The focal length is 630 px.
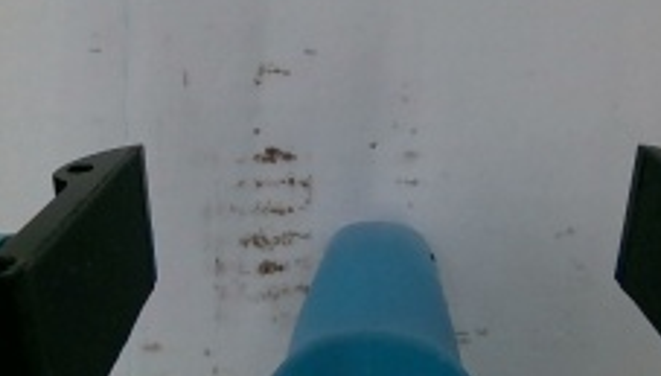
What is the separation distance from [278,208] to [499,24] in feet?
0.369

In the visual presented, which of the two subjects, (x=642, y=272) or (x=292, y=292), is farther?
(x=292, y=292)

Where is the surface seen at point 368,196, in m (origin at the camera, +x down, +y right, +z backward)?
(0.003, 0.015, -0.251)

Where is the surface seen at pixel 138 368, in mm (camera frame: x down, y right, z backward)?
(75, -80, -264)

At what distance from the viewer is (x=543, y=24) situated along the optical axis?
0.241 meters

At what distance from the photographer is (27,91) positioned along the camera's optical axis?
0.257 m

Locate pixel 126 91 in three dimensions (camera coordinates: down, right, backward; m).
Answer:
(-0.039, -0.082, -0.254)

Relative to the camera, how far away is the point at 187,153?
25.5cm

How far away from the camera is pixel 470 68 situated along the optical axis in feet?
0.802

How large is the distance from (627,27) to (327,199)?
5.24 inches

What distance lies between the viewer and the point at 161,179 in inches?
10.10

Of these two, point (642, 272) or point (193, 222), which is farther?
point (193, 222)

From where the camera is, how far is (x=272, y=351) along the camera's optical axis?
260 millimetres

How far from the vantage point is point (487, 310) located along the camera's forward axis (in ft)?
0.827

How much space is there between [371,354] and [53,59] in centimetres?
20.6

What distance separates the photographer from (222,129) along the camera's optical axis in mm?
253

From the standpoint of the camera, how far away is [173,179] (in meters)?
0.256

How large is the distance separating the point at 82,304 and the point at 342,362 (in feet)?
0.143

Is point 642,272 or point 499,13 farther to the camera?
point 499,13

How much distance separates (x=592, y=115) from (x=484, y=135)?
0.042m

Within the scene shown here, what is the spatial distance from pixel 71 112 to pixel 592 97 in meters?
0.207
